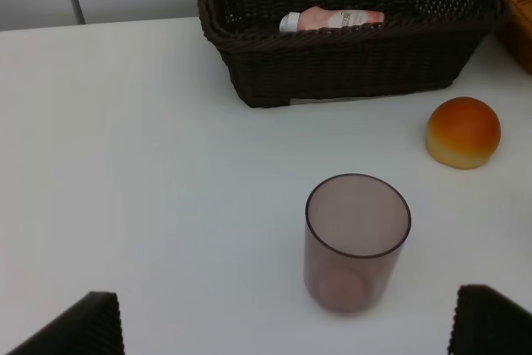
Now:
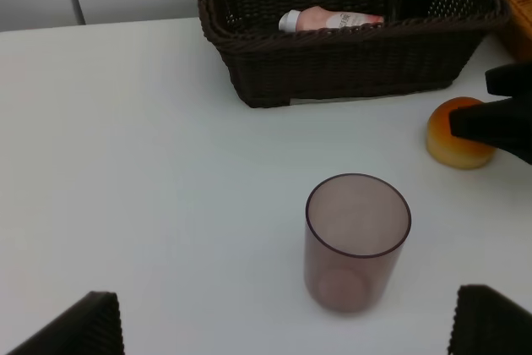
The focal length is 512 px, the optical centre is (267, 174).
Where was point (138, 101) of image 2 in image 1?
[137, 100]
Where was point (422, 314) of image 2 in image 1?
[422, 314]
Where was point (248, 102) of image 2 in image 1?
[248, 102]
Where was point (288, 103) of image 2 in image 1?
[288, 103]
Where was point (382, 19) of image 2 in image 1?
[382, 19]
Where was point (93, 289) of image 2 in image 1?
[92, 289]
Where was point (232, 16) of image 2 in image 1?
[232, 16]
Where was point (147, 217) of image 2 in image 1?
[146, 217]
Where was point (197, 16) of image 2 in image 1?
[196, 16]
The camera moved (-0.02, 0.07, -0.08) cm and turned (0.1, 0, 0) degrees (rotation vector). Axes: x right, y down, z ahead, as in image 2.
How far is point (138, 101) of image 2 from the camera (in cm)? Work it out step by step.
In image 1: (137, 100)
Lens distortion: small
Corrected for the turn = (137, 100) rotated by (-0.1, 0, 0) degrees = (137, 101)
Parallax in x = 137 − 138 = -1 px, too small to triangulate
Depth by eye ≈ 54.7 cm
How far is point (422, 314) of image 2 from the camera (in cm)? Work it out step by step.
In image 1: (422, 314)
Lens distortion: small
Corrected for the turn = (422, 314) rotated by (-0.1, 0, 0) degrees = (422, 315)
Parallax in y = 315 − 314 = 1 px, too small to triangulate
Depth by eye ≈ 39.2 cm
